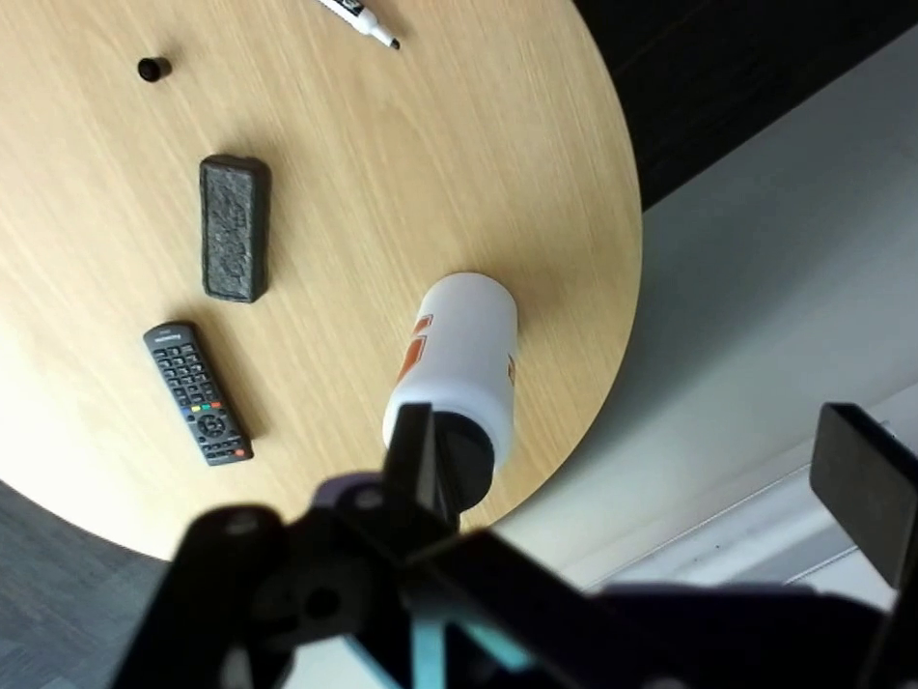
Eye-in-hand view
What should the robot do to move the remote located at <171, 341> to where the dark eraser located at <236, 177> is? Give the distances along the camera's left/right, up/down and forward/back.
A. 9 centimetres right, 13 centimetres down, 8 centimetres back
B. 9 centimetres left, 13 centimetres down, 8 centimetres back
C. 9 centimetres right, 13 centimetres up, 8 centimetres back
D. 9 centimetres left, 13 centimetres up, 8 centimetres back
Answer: C.
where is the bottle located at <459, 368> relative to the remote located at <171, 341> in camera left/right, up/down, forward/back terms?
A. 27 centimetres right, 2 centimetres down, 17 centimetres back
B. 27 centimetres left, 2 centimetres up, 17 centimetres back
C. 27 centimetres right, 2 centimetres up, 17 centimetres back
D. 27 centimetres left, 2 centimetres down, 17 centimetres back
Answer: A.
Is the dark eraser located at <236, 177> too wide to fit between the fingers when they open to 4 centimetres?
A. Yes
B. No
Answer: A.
